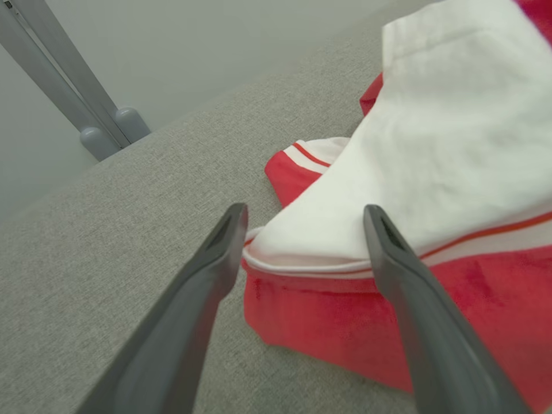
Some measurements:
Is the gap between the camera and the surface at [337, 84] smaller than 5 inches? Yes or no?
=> No.
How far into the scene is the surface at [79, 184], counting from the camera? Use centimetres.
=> 24
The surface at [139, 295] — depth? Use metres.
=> 0.17
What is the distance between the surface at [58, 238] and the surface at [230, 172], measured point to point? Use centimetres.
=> 13
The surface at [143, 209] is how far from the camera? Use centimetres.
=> 20
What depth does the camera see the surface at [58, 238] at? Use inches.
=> 8
